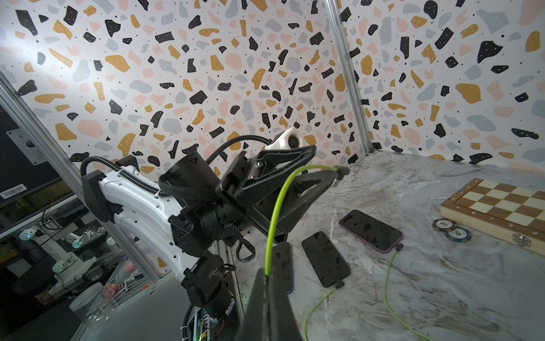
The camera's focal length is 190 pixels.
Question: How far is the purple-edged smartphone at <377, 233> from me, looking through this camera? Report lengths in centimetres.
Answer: 46.4

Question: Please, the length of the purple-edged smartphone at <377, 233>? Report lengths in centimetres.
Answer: 13.8

